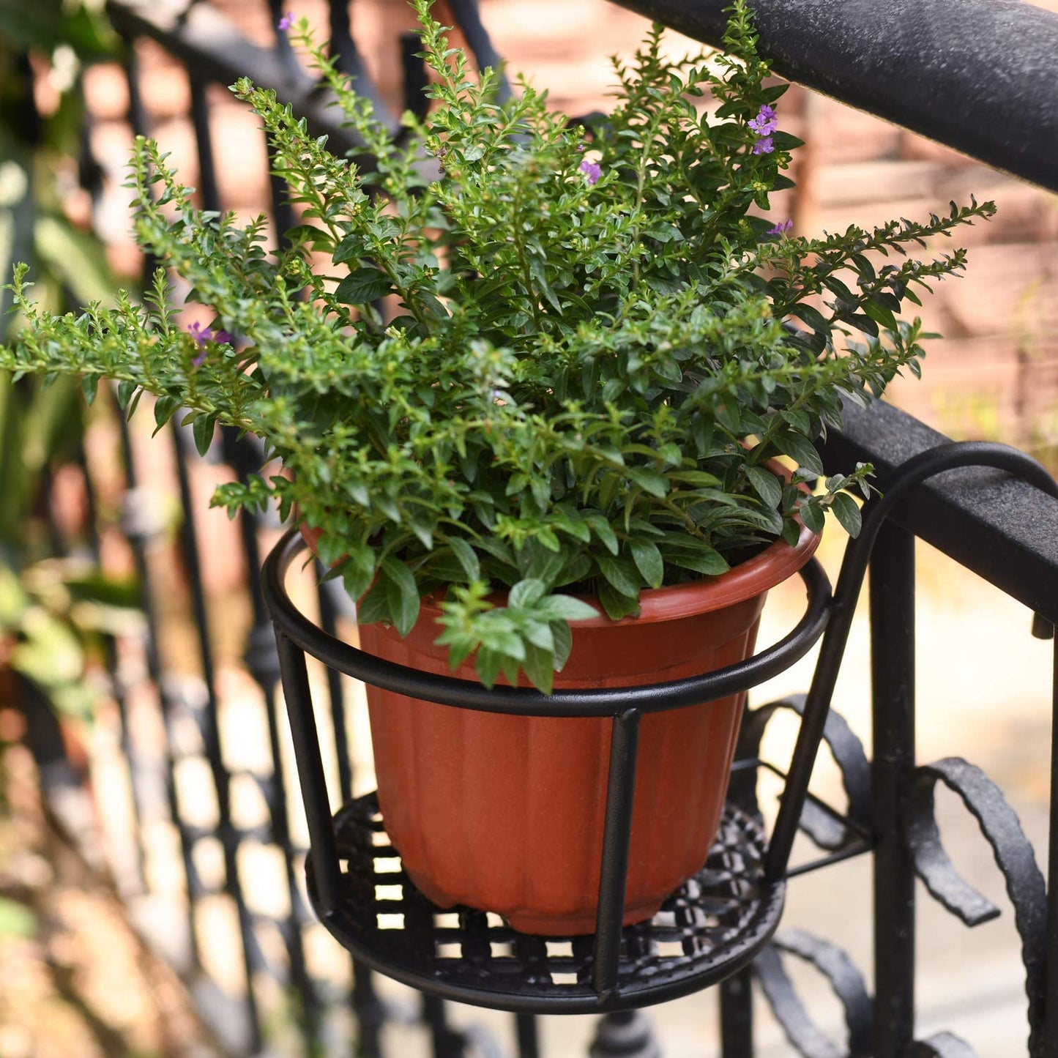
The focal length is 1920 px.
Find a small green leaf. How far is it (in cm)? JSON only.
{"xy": [401, 594], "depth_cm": 54.4}
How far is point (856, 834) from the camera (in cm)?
68.3
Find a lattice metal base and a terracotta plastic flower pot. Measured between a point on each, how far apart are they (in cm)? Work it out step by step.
Lattice metal base: pixel (549, 963), depth ≈ 61.5 cm
Terracotta plastic flower pot: pixel (556, 767), depth ≈ 59.2 cm
Difference across the image ≈ 6.6 cm
Depth difference = 61.5 - 59.2 = 2.3 cm
Distance = sqrt(difference across the image^2 + depth difference^2) = sqrt(6.6^2 + 2.3^2) = 7.0 cm
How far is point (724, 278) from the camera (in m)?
0.554
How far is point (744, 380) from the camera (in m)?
0.524
